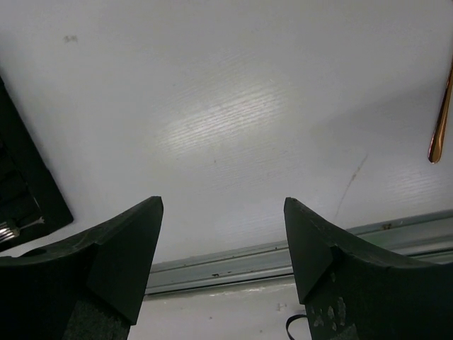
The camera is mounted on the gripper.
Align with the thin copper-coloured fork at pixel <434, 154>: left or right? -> right
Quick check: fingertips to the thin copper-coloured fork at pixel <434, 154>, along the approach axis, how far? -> ~12.6 cm
